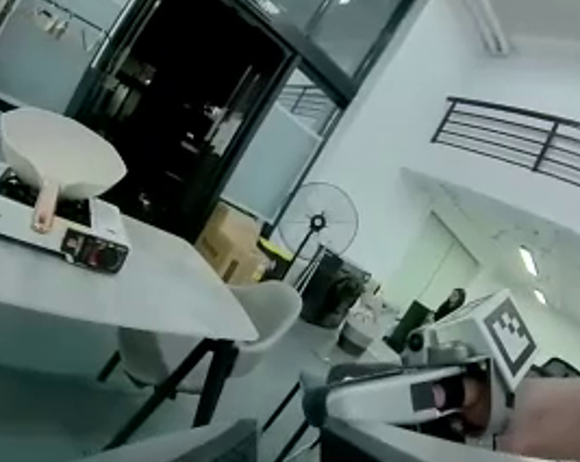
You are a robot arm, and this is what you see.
**Question:** the point at (400, 248) further than 7 meters from cam
Return a boolean.
**Answer:** false

**Question:** Tell me the distance from the viewpoint to the point at (70, 66). Report lengths in m. Number only.
**Answer:** 2.01

**Question:** Find the distance between the point at (53, 50) and the camera. Report lengths in m. Number only.
**Answer:** 1.90

**Question:** What margin of depth does the point at (402, 9) have over the point at (570, 113) (m)? Number only.
**Answer:** 0.64

**Question:** From this vantage point, how far off is the point at (266, 211) (m)? Number only.
**Answer:** 3.52

